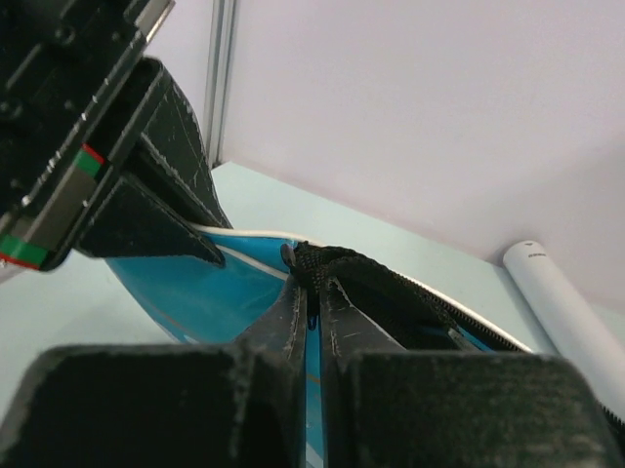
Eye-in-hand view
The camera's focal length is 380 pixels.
Between the spot at (120, 159) and the spot at (259, 216), the more distant from the lens is the spot at (259, 216).
In camera coordinates, the spot at (58, 119) has a depth of 8.4 centimetres.
The depth of the spot at (35, 160) is 8.2 centimetres.
The spot at (260, 58) lies at roughly 64.5 centimetres from the camera.
The depth of the spot at (610, 342) is 43.8 centimetres.
